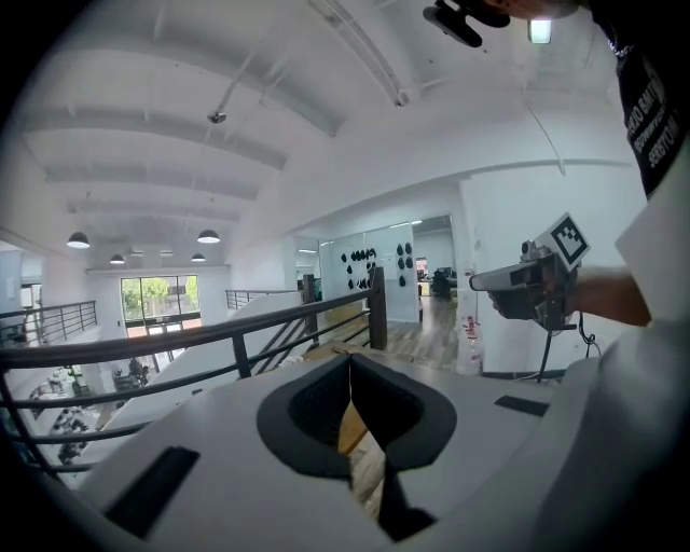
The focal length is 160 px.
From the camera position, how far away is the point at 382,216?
145.94 inches

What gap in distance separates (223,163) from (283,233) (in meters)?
1.936

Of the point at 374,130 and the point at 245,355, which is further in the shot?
the point at 374,130

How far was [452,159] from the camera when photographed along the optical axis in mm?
1319

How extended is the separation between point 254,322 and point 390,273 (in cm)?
342.2

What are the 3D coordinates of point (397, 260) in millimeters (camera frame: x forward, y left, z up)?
(3741, -1182, 334)

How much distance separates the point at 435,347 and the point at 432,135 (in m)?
2.831

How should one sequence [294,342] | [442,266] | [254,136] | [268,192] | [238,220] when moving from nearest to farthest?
[294,342]
[254,136]
[268,192]
[238,220]
[442,266]

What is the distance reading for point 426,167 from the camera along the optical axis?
1489 millimetres

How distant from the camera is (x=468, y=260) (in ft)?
7.369

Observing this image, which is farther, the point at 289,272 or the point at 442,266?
the point at 442,266

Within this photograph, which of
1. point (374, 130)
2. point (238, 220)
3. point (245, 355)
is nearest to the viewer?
point (245, 355)

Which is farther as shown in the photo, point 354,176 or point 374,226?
point 374,226

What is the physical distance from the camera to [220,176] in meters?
2.695

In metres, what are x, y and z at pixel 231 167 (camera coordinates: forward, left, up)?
(2.584, 2.390, 2.210)

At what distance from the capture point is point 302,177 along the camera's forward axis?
104.99 inches

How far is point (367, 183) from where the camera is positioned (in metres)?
1.929

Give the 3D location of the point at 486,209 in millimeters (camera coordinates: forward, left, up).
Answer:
(1259, -1381, 643)

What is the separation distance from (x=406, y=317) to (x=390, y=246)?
1.739 meters

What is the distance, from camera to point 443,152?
1.356 meters

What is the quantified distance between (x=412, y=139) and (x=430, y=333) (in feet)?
10.026

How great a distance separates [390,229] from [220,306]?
6.896m

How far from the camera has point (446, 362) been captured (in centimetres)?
172.1
